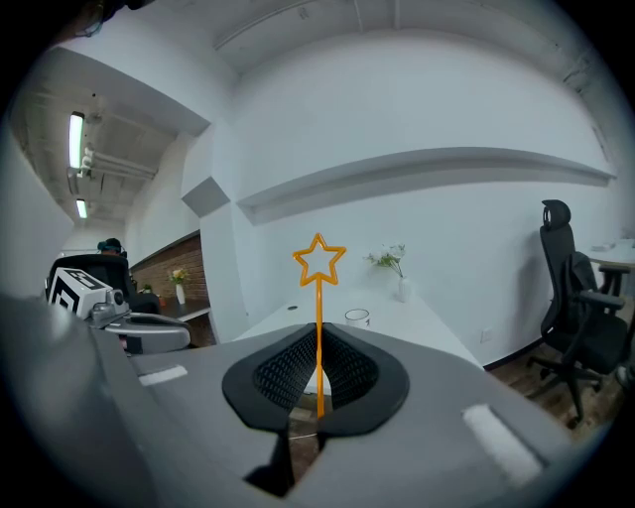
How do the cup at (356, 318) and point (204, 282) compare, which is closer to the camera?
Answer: the cup at (356, 318)
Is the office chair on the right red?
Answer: No, it's black.
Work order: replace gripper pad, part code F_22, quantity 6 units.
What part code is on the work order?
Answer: The part code is F_22.
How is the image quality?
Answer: The scene is fairly evenly lit but slightly soft, with strong fisheye distortion and dark corners.
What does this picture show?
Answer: A fisheye view from a gripper shows its black jaws at an orange star-topped stick, with a white table, a flower vase and office chairs in a white-walled room.
